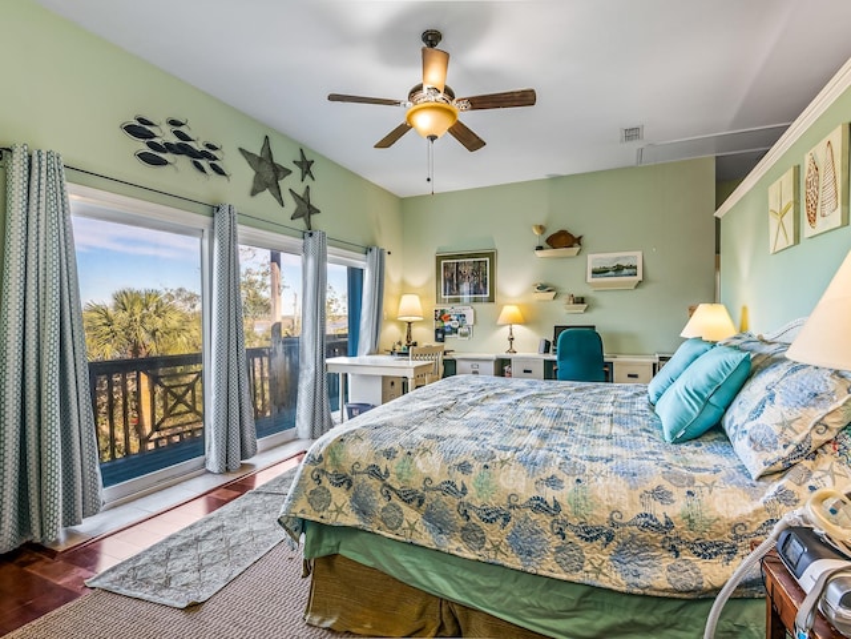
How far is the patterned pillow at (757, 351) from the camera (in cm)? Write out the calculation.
Edge pixels: (722, 343), (784, 359)
True span ≈ 29.3 cm
Apparent span = √((784 − 722)² + (359 − 343)²) = 64 px
Focal length ≈ 420 px
Distance from the camera = focal length × true span / apparent span = 420 × 29.3 / 64 = 192.3 cm
